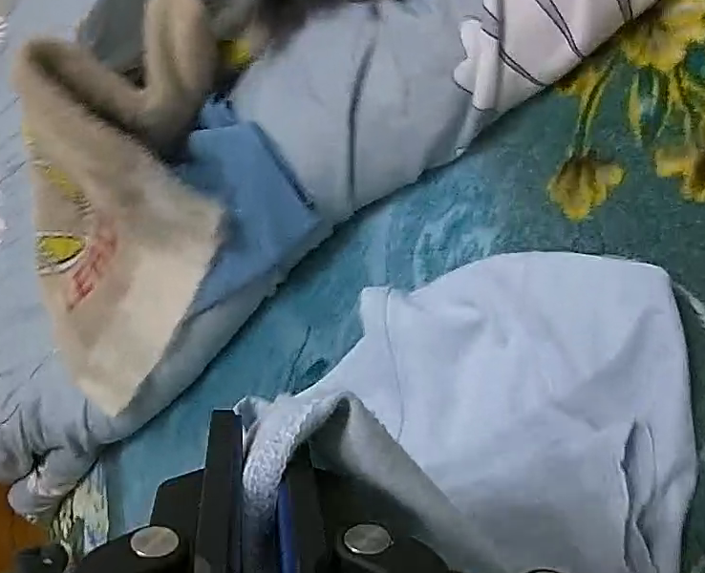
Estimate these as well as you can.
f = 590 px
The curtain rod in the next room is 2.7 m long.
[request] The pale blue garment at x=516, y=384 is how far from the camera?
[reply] ~20.9 cm
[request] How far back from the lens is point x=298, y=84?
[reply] ~28.1 cm
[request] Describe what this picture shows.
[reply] A black gripper is holding the edge of a pale garment on a teal surface with yellow flowers, with a beige cloth, a blue cloth and a bundled grey-blue quilt or cover nearby.
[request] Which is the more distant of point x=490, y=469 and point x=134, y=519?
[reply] Point x=134, y=519
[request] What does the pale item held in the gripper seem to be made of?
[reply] Soft fabric
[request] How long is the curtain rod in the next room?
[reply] The curtain rod is 2.7 m long.
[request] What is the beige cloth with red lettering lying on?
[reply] It is lying partly on a blue cloth and the puffy grey-blue bedding.
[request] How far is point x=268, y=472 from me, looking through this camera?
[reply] ~10.1 cm
